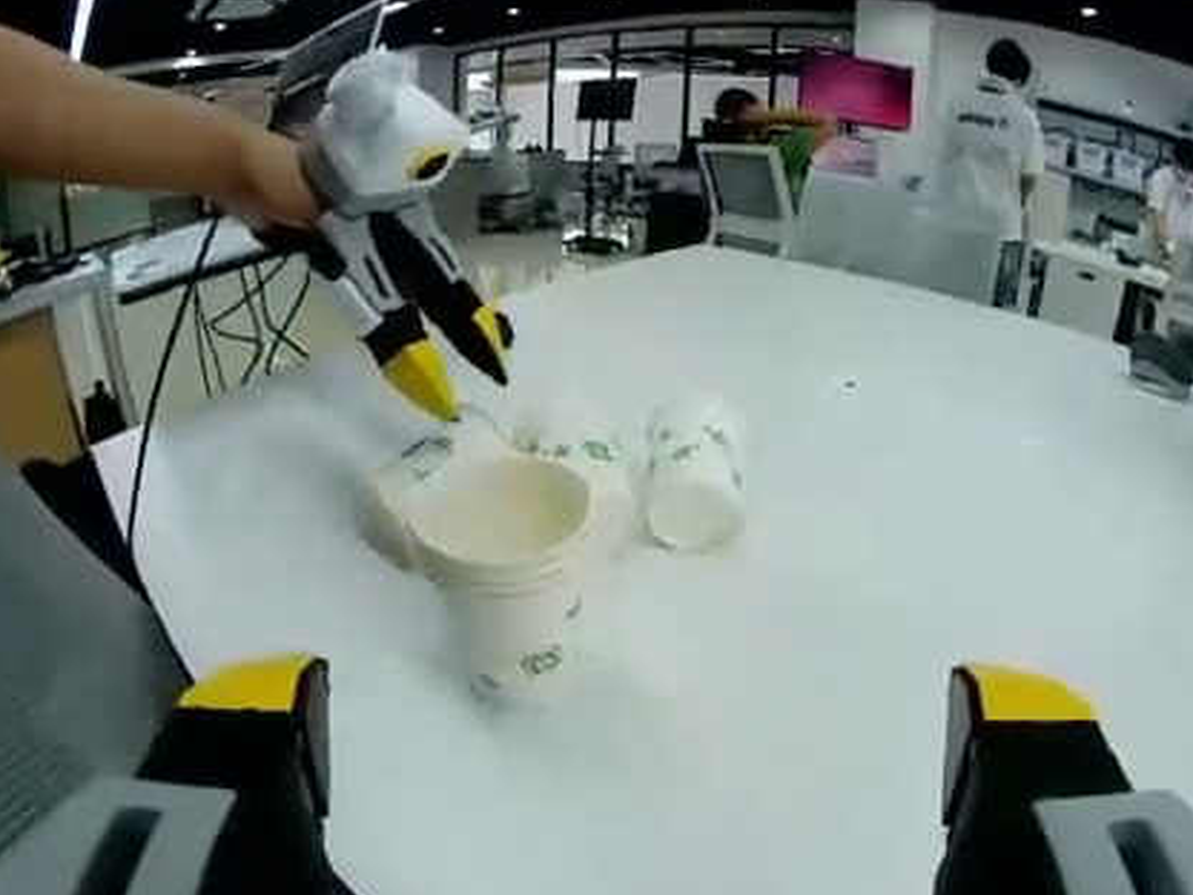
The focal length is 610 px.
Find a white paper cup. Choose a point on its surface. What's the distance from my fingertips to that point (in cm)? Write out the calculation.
Where the fingertips would meet: pixel (683, 623), depth ≈ 12.8 cm
White paper cup: pixel (692, 503), depth ≈ 34.5 cm
Ahead = object depth - fingertip depth = 34.5 - 12.8 = 21.7 cm
Right of the fingertips ≈ 2.3 cm
Down from the fingertips ≈ 1.8 cm
Distance = √(ahead² + right² + down²) = √(21.7² + 2.3² + 1.8²) = 21.9 cm
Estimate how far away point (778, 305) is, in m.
0.906
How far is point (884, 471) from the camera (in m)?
0.456
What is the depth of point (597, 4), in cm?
507.1
